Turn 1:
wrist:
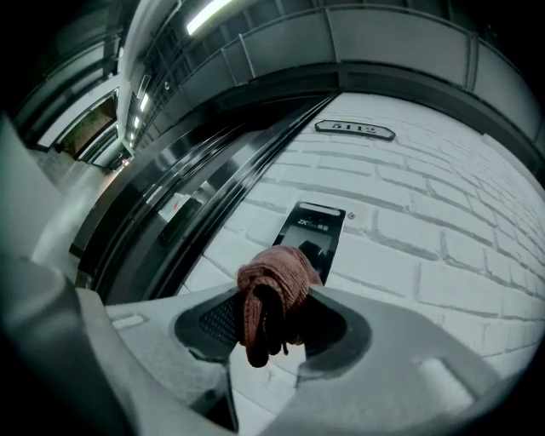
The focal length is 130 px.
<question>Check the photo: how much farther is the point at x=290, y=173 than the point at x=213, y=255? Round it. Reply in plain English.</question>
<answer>The point at x=290, y=173 is more remote from the camera than the point at x=213, y=255 by 7 centimeters.</answer>
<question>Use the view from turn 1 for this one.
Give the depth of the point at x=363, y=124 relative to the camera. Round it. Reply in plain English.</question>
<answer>In camera coordinates, the point at x=363, y=124 has a depth of 34 centimeters.</answer>
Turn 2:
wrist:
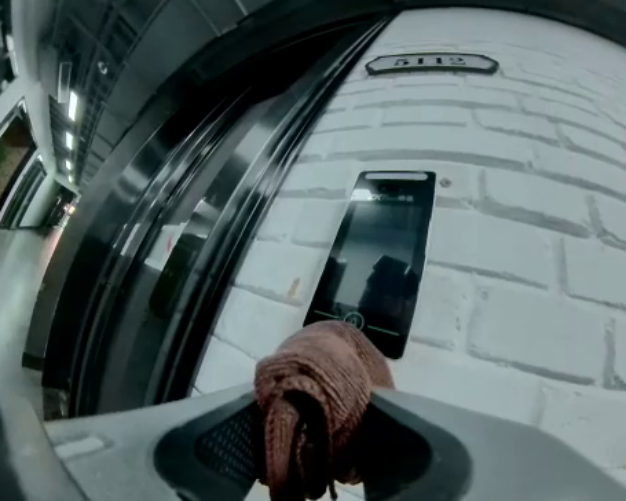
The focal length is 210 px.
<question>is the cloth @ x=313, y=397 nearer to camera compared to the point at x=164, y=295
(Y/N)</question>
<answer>Y</answer>
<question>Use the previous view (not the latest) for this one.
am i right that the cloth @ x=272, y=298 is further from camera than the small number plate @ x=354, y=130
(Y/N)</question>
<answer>N</answer>
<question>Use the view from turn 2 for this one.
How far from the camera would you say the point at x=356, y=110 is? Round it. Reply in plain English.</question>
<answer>The point at x=356, y=110 has a depth from the camera of 31 centimeters.</answer>
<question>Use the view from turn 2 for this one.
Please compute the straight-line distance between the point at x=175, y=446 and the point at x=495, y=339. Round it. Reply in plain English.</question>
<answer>The Euclidean distance from the point at x=175, y=446 to the point at x=495, y=339 measures 18 centimeters.</answer>
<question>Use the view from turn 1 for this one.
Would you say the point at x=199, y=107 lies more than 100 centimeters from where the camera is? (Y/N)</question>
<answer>Y</answer>
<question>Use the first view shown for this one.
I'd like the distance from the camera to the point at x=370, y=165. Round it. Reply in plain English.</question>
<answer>The distance from the camera to the point at x=370, y=165 is 23 centimeters.</answer>
